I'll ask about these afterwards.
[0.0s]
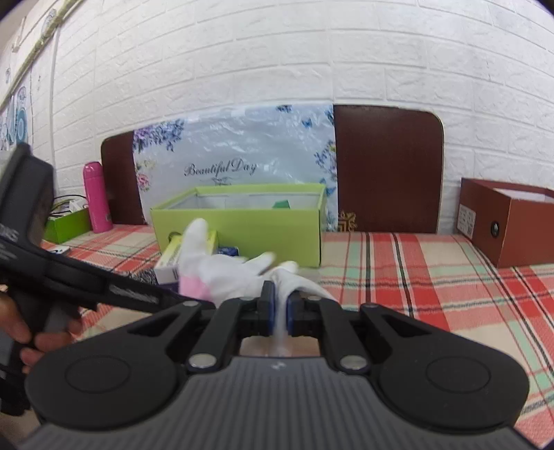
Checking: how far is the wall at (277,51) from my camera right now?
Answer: around 43.1 centimetres
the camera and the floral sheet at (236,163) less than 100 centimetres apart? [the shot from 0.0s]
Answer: yep
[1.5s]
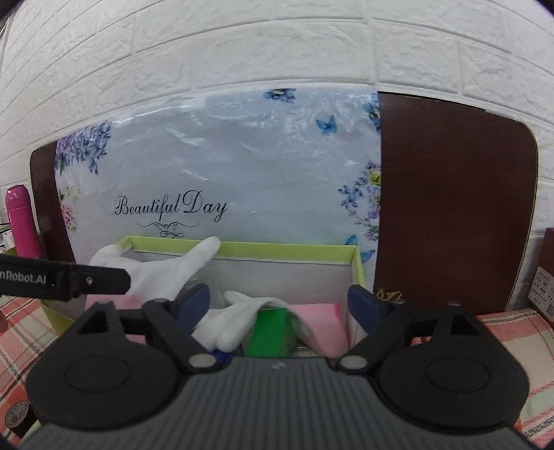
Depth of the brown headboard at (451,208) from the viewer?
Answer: around 21.6 centimetres
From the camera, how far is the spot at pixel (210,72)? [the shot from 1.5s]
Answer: around 24.3 centimetres
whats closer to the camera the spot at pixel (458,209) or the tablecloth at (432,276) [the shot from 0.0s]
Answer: the tablecloth at (432,276)
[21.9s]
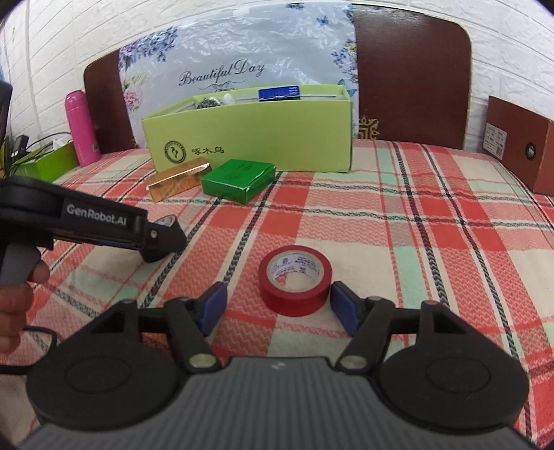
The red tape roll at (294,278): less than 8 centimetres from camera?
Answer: nope
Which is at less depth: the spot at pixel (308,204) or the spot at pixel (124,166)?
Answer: the spot at pixel (308,204)
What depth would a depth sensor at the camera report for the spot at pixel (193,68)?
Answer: around 39.4 centimetres
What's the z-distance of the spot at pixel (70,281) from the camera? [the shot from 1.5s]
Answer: around 10.4 centimetres
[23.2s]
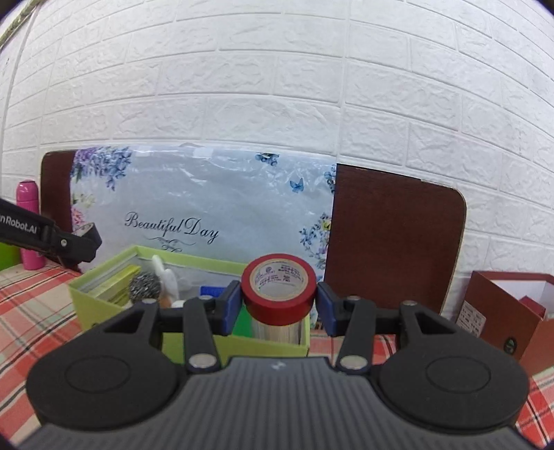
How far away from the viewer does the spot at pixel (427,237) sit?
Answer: around 32.4 centimetres
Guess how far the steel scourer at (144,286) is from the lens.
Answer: around 26.8 centimetres
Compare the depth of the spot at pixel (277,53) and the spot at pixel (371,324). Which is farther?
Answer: the spot at pixel (277,53)
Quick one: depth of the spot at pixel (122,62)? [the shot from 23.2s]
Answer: around 34.6 centimetres
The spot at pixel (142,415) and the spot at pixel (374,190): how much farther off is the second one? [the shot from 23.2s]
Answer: around 28.9 centimetres
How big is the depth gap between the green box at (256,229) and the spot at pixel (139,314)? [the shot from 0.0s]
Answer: around 8.0 centimetres
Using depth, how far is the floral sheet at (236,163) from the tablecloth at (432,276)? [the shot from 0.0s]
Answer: around 40.8 centimetres
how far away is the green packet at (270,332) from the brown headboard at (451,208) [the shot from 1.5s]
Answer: around 20.6 centimetres
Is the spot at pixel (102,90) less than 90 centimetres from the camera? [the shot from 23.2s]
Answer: yep
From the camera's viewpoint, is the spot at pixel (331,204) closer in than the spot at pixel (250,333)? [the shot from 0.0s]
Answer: nope
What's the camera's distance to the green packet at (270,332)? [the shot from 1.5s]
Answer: around 15.4 centimetres
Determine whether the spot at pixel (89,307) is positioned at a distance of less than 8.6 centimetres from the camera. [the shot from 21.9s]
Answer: nope
